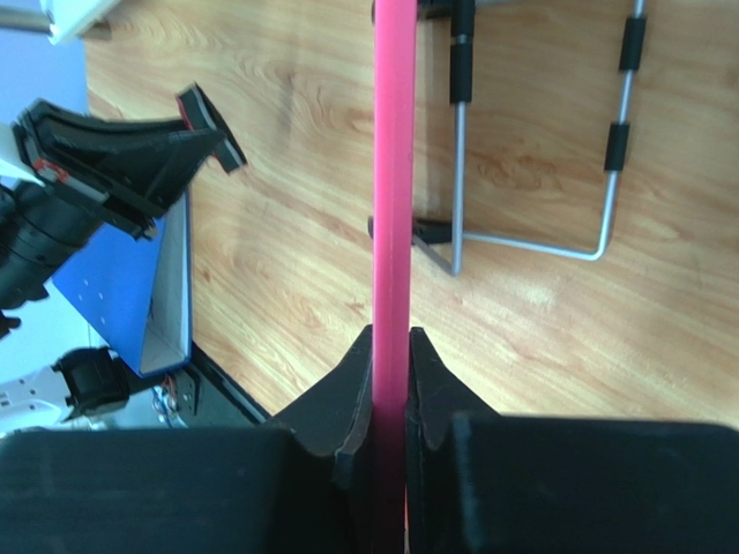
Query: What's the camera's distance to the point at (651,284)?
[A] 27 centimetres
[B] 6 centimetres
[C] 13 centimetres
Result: A
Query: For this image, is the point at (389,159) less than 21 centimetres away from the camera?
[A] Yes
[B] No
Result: A
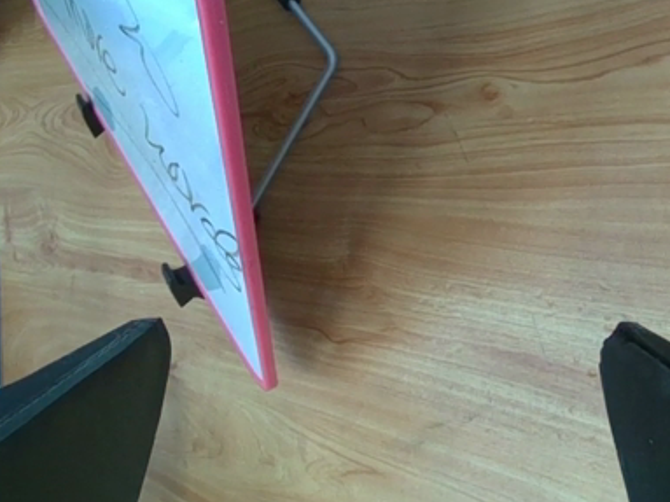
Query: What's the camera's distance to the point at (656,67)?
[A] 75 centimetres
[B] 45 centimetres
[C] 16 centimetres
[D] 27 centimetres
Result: D
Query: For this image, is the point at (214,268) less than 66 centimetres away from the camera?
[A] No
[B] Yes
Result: B
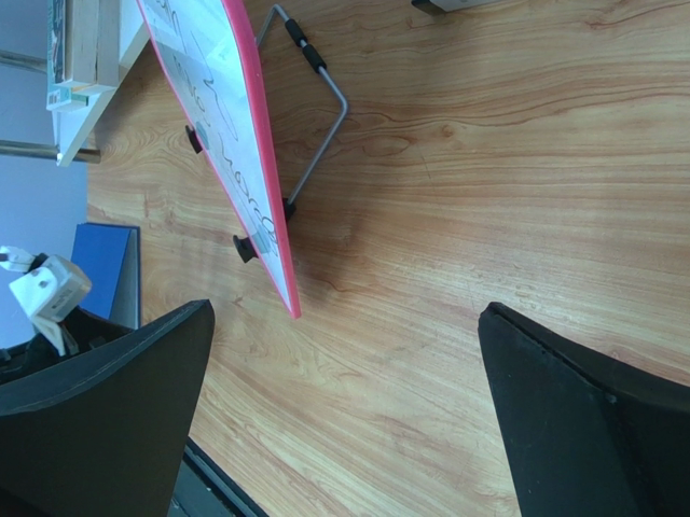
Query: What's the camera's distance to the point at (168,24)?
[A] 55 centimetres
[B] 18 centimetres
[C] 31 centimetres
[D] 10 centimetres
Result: C
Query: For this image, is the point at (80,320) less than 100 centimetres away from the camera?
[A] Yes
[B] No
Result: A
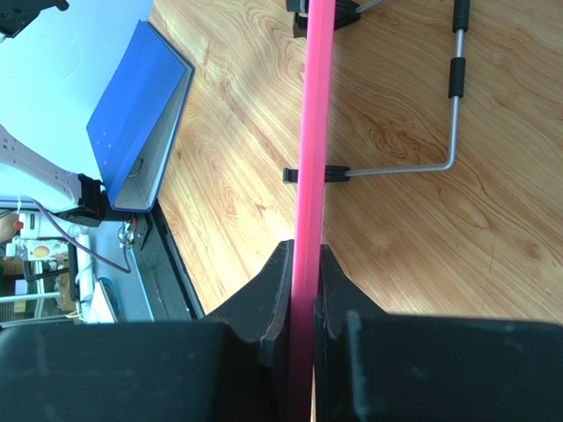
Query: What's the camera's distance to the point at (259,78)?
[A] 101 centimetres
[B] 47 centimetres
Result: B
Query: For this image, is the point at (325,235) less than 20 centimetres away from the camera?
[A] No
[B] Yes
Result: A
